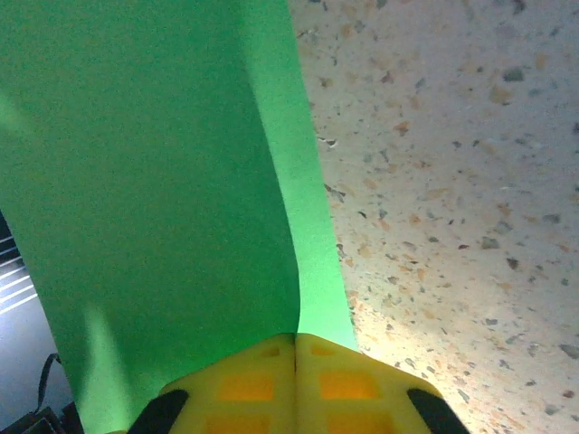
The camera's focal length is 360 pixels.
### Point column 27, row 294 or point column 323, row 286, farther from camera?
point column 27, row 294

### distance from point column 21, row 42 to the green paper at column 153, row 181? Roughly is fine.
41 millimetres

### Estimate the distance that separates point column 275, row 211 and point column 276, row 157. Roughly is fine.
14 millimetres

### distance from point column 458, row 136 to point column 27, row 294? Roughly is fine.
734 millimetres

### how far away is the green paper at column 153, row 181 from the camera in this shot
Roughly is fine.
89 millimetres

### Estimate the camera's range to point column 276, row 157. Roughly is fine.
90 millimetres

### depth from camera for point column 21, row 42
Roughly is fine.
79 millimetres

